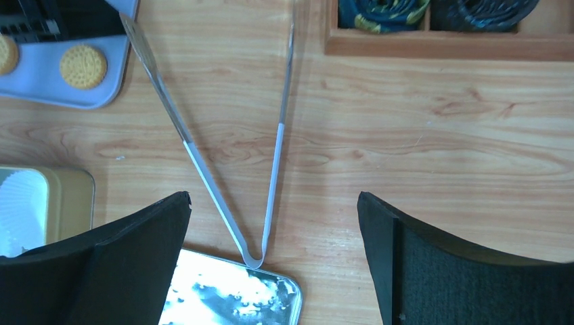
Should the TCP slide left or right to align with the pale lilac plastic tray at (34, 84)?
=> Left
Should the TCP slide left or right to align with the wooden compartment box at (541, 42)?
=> Right
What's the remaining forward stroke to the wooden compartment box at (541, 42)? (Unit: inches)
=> Approx. 6.9 in
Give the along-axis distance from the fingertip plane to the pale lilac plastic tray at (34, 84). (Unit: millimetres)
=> Approx. 192 mm
